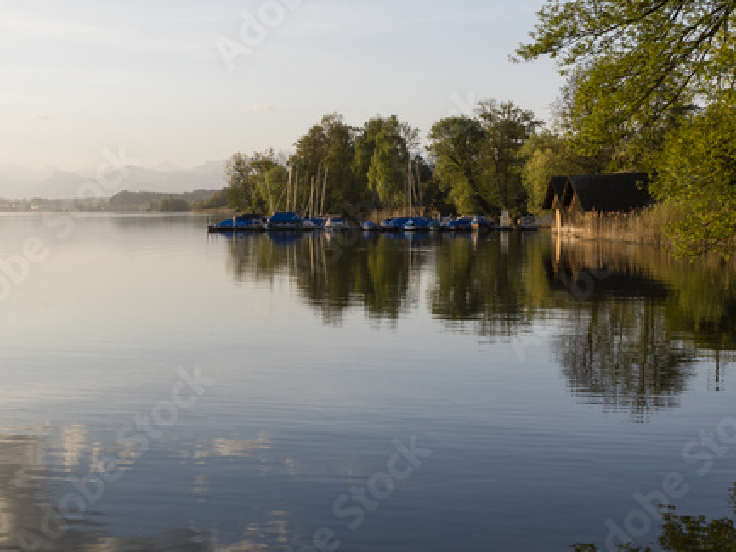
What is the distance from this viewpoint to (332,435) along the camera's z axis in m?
15.7

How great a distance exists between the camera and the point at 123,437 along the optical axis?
15007 millimetres

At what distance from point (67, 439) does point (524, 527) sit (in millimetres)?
7540

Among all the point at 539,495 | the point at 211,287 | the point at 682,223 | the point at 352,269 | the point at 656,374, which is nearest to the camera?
the point at 539,495

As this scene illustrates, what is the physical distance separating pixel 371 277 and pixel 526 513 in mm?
40246

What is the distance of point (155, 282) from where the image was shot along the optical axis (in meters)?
46.3

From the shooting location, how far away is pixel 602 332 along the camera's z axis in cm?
2941

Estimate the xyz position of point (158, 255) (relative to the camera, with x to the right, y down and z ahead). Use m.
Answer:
(-16.73, -1.60, 71.82)

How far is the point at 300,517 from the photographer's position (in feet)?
37.3

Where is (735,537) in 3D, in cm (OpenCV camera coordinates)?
(396, 289, 1130)

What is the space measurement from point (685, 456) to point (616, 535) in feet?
14.4

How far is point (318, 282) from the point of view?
48.9 metres

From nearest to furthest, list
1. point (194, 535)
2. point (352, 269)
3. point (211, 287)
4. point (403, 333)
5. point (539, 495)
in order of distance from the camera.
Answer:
point (194, 535) → point (539, 495) → point (403, 333) → point (211, 287) → point (352, 269)

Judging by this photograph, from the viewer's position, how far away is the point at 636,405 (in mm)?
18939

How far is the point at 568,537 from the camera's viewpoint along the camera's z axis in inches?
437

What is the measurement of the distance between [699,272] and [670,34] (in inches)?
1718

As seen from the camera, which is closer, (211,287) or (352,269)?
(211,287)

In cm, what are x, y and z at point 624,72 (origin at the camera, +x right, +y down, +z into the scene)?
(383, -315, 1503)

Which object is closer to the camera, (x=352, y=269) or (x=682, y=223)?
(x=682, y=223)

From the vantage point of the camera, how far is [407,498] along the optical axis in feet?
40.4

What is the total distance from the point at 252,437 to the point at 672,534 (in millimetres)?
6654

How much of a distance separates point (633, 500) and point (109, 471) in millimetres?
7045
